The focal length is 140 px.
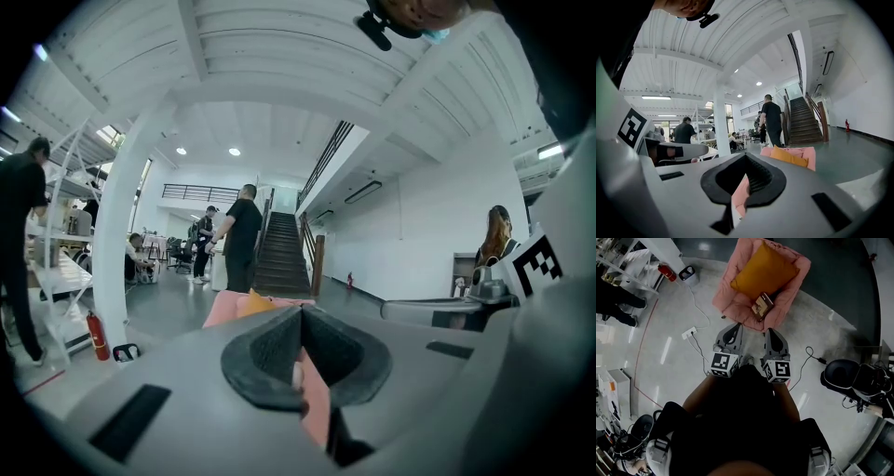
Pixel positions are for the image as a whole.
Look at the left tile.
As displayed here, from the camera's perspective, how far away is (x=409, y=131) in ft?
4.012

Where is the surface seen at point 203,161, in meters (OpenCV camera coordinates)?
(-4.993, -3.927, 6.009)

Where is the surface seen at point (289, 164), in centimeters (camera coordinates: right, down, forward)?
(-44.4, -355.0, 644.7)

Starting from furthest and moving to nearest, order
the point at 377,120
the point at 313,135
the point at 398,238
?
the point at 313,135
the point at 398,238
the point at 377,120

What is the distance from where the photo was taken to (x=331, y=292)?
3.142 meters

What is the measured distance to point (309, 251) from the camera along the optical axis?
3.604m

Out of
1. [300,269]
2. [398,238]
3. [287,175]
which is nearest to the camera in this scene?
[398,238]

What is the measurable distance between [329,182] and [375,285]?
7.881 ft

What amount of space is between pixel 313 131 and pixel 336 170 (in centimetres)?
336.4

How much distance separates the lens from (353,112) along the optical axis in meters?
1.124

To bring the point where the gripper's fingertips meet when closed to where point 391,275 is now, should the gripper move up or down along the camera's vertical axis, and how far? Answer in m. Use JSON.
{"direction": "down", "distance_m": 0.693}

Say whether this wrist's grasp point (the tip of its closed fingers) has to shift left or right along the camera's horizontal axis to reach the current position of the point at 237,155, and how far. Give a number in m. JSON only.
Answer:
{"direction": "left", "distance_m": 2.893}

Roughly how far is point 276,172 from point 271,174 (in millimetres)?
353

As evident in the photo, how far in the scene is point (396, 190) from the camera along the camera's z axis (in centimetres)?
243.4

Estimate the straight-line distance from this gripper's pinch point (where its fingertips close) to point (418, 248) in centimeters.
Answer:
261.4

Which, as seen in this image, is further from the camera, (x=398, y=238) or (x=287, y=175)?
(x=287, y=175)

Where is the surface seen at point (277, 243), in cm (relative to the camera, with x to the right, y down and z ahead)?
(-66.9, 21.2, 421.5)

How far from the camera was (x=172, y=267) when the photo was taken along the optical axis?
3006 millimetres

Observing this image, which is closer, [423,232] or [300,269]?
[423,232]

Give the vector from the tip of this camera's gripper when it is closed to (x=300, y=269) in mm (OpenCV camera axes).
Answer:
(21, 741, 3303)

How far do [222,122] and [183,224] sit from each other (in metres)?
5.531

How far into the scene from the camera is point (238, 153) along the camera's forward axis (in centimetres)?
554.3

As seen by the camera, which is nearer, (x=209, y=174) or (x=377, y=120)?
(x=377, y=120)

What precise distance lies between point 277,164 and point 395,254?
6.404 metres

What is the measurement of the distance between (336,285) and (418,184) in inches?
122.93

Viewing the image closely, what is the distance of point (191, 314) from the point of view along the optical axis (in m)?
1.349

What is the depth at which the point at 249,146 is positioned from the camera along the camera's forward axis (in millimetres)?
5274
